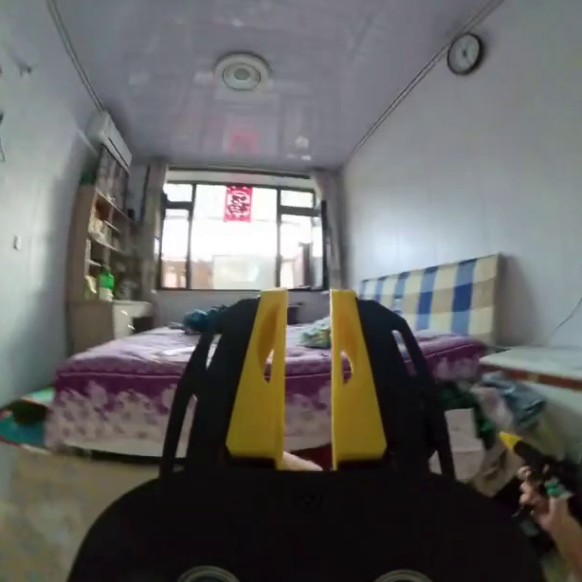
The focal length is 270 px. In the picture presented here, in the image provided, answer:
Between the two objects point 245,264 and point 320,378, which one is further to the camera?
point 245,264

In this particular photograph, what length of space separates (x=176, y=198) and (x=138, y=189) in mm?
709

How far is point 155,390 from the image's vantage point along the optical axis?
115.5 cm

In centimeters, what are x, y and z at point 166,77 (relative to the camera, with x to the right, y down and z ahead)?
(-153.3, -247.7, 235.2)

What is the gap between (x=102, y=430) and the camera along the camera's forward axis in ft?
3.492

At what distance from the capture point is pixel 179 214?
4.426 m

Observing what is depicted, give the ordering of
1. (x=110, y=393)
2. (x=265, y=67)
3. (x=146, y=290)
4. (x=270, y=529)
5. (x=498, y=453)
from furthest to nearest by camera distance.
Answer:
(x=146, y=290) → (x=265, y=67) → (x=110, y=393) → (x=498, y=453) → (x=270, y=529)

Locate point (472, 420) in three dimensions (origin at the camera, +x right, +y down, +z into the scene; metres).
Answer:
(0.722, 0.530, 0.844)

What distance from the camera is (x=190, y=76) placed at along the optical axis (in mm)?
2409

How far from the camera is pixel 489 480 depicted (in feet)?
2.173

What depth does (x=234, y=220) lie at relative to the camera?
15.292 ft

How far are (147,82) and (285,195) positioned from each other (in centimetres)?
308.9

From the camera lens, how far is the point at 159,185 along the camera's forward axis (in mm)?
4103

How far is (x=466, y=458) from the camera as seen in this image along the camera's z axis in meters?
0.744

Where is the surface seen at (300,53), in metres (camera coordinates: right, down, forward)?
(0.026, -2.535, 2.182)

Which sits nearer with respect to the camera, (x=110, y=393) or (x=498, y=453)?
(x=498, y=453)

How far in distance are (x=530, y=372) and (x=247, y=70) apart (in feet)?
12.047

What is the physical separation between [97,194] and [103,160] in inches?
21.54

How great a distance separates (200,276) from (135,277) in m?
1.103

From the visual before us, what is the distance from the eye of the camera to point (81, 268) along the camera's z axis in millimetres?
2651

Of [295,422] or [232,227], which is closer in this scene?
[295,422]

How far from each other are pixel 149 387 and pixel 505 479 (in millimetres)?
1579

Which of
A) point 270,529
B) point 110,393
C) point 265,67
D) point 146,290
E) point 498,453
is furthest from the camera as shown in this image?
point 146,290
